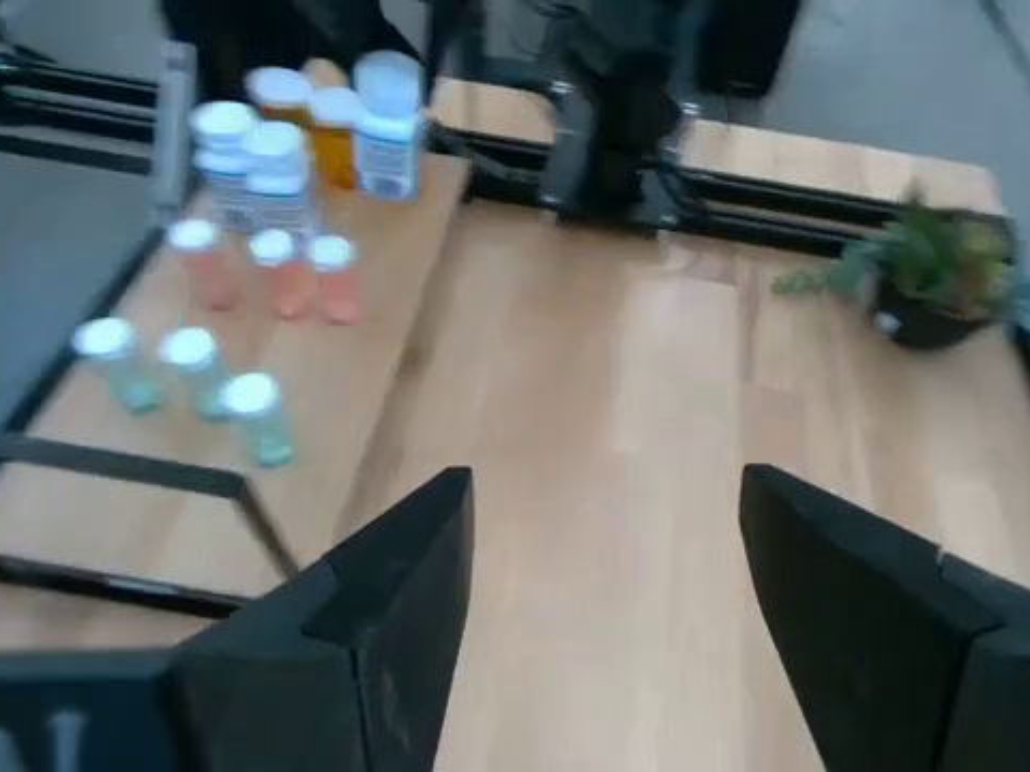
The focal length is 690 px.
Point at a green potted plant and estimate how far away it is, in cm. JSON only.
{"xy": [934, 266], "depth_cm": 50.6}
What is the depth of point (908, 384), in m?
0.55
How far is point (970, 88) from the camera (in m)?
2.62
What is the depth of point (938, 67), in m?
2.70
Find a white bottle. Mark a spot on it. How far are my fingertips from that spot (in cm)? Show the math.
Where the fingertips would meet: pixel (620, 501), depth ~ 10.9 cm
White bottle: pixel (224, 121), depth ~ 47.5 cm
Forward = object depth - fingertip depth = 47.5 - 10.9 = 36.6 cm
Right of the fingertips ~ -23.9 cm
Down from the fingertips ~ -20.0 cm
Total distance = sqrt(forward**2 + right**2 + down**2) = sqrt(36.6**2 + (-23.9)**2 + (-20.0)**2) = 48.1 cm
